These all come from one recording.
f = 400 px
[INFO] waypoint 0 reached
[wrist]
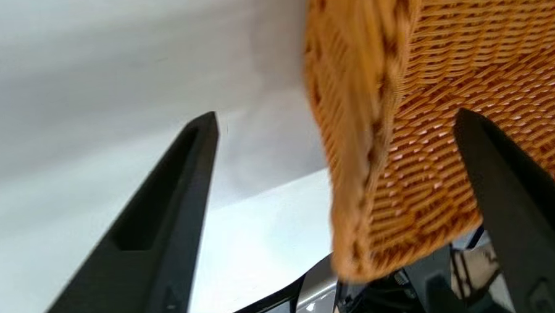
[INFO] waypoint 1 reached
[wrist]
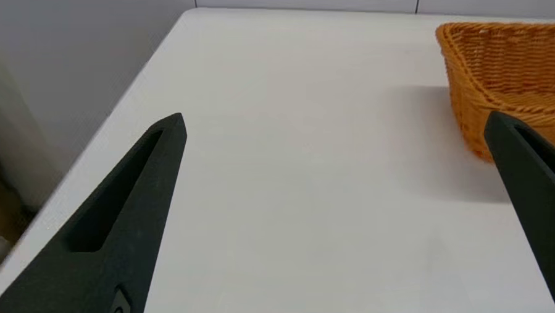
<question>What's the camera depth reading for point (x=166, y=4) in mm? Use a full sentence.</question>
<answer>The camera sees point (x=166, y=4) at a depth of 722 millimeters.</answer>
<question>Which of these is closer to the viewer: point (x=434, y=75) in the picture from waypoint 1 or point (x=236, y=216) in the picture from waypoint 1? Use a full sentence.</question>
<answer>Of point (x=236, y=216) in the picture from waypoint 1 and point (x=434, y=75) in the picture from waypoint 1, the one nearer the lens is point (x=236, y=216) in the picture from waypoint 1.</answer>
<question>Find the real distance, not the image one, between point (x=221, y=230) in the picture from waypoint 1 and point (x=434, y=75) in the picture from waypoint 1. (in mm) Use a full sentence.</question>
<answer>The segment joining point (x=221, y=230) in the picture from waypoint 1 and point (x=434, y=75) in the picture from waypoint 1 has a length of 371 millimeters.</answer>
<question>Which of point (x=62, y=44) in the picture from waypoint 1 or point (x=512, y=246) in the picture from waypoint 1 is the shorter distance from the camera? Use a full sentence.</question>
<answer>Depth-wise, of point (x=62, y=44) in the picture from waypoint 1 and point (x=512, y=246) in the picture from waypoint 1, the nearer is point (x=512, y=246) in the picture from waypoint 1.</answer>
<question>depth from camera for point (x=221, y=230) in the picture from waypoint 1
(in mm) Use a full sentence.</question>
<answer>The picture puts point (x=221, y=230) in the picture from waypoint 1 at a depth of 346 millimeters.</answer>
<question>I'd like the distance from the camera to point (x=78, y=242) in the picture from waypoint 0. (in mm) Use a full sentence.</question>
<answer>Point (x=78, y=242) in the picture from waypoint 0 lies at roughly 222 millimeters from the camera.</answer>
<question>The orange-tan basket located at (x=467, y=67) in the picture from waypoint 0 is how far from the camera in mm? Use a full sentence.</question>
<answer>Along the camera's viewing axis, the orange-tan basket located at (x=467, y=67) in the picture from waypoint 0 is 239 millimeters out.</answer>
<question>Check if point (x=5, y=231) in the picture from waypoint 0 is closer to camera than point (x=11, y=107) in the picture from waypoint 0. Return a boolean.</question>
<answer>False</answer>
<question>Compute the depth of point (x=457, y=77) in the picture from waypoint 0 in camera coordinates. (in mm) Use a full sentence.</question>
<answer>From the lens, point (x=457, y=77) in the picture from waypoint 0 is about 241 millimeters away.</answer>
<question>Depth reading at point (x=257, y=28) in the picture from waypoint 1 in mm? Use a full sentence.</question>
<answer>The distance from the camera to point (x=257, y=28) in the picture from waypoint 1 is 644 millimeters.</answer>
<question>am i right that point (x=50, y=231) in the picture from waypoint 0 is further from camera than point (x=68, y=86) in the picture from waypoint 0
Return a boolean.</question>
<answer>True</answer>
